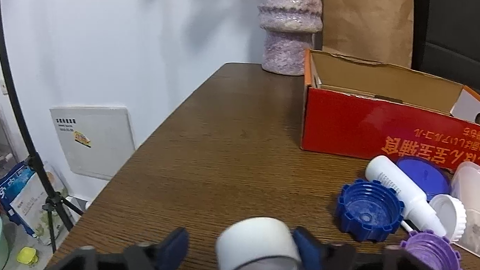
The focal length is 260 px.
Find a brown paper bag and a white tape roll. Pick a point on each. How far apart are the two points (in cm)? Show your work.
Brown paper bag: pixel (367, 3), depth ~ 41.4 cm
White tape roll: pixel (258, 260), depth ~ 11.7 cm
Offset across the image ~ 46.2 cm
Depth offset = 41.4 - 11.7 = 29.7 cm
Straight-line distance = sqrt(offset across the image**2 + depth offset**2) = sqrt(46.2**2 + 29.7**2) = 54.9 cm
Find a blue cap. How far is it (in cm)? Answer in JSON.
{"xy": [425, 173], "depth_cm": 21.1}
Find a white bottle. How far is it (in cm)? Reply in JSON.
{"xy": [380, 169], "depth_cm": 20.4}
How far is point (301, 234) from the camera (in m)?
0.13
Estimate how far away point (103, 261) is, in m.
0.09
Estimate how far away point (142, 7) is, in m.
0.57
